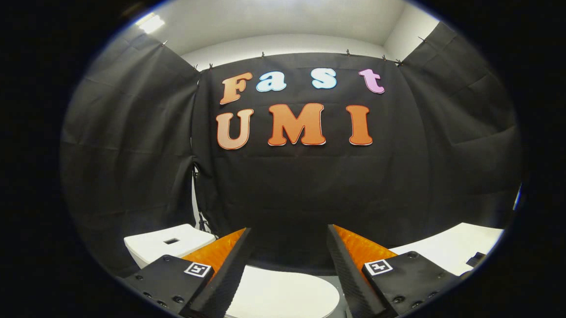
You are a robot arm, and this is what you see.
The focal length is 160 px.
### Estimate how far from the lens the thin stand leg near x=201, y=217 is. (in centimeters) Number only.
116.6

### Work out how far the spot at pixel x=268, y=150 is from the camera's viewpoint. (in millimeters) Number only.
1009

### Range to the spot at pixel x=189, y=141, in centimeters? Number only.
116.6

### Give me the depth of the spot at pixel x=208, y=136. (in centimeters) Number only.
115.4

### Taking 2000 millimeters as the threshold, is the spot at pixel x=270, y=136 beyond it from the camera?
No

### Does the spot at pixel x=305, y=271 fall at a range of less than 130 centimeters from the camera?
Yes

